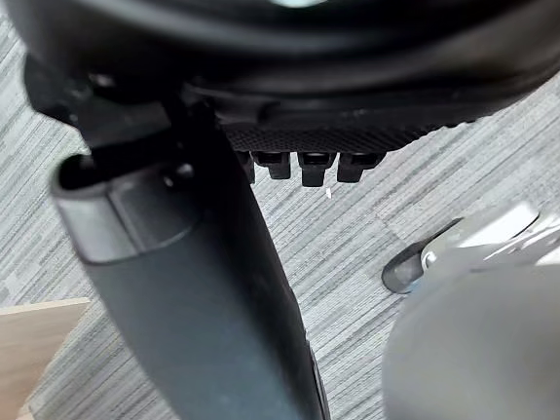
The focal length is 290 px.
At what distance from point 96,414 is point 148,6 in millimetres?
1022

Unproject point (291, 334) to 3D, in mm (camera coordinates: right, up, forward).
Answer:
(3, -28, 66)

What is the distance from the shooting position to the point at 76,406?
30.90 inches

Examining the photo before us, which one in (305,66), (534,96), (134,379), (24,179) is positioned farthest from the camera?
(24,179)

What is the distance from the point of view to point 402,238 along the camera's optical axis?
548 millimetres

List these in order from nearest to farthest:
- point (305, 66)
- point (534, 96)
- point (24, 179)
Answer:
1. point (305, 66)
2. point (534, 96)
3. point (24, 179)

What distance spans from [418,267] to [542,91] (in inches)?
14.39

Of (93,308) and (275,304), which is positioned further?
(93,308)

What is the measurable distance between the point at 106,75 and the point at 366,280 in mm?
575

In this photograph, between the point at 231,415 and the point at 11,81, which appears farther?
the point at 11,81

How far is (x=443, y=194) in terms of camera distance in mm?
530

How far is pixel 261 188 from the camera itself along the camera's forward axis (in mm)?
650

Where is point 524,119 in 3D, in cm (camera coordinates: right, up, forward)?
(42.0, 15.6, 50.0)

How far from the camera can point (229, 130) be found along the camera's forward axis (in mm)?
66

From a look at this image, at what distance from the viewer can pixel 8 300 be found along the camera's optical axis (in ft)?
2.95

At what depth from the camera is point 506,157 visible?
50.4 centimetres

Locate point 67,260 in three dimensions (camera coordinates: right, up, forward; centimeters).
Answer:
(-58.2, -13.9, 81.5)

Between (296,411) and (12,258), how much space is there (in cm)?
117.4

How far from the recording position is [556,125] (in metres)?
0.48

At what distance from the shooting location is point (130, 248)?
1.81 inches

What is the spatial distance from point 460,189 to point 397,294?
222 millimetres

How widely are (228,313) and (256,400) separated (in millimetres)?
22
